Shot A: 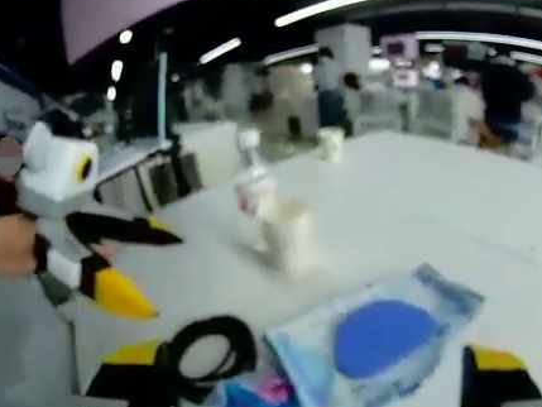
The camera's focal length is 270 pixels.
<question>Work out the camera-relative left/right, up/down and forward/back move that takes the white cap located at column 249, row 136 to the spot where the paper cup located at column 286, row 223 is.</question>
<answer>Right by 5.2 cm, down by 11.6 cm and back by 1.7 cm.</answer>
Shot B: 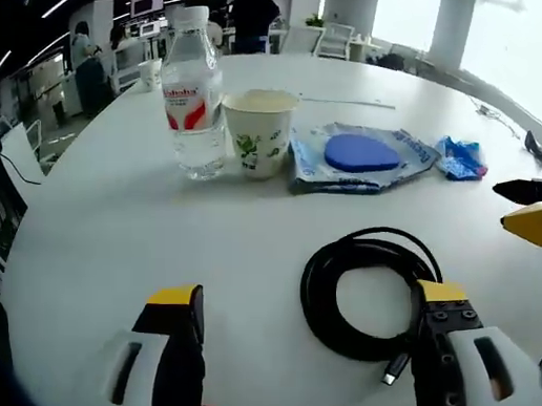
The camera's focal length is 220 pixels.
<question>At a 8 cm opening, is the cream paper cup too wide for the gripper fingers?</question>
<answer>No.</answer>
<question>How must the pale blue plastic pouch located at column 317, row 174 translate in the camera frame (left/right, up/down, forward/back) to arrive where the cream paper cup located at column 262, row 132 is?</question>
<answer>Left by 5.4 cm, up by 3.5 cm and back by 4.2 cm.</answer>
